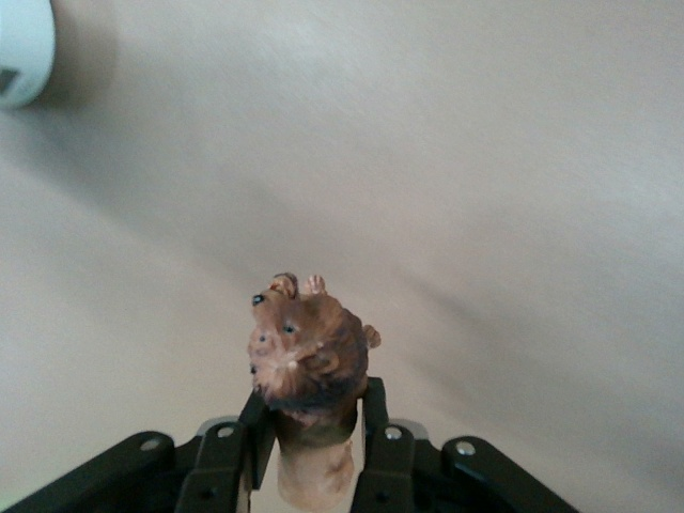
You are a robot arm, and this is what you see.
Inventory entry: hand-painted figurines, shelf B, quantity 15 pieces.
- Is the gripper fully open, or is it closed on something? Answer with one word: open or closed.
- Closed
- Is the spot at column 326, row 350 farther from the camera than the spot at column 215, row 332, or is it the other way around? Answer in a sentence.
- Of the spot at column 326, row 350 and the spot at column 215, row 332, the camera is farther from the spot at column 215, row 332.
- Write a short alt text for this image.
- Brown animal figurine in a black gripper
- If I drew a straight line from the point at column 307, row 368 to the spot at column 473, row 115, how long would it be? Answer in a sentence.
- From the point at column 307, row 368 to the spot at column 473, row 115 it is 18.1 centimeters.
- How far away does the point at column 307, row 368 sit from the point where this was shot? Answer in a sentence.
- Seen from the camera, the point at column 307, row 368 lies at a depth of 10.2 centimeters.
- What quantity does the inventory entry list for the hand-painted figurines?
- 15 pieces
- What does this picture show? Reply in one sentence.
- A black two-fingered gripper holds a small brown animal figurine in front of a plain, pale surface, with part of a white object at the top left.
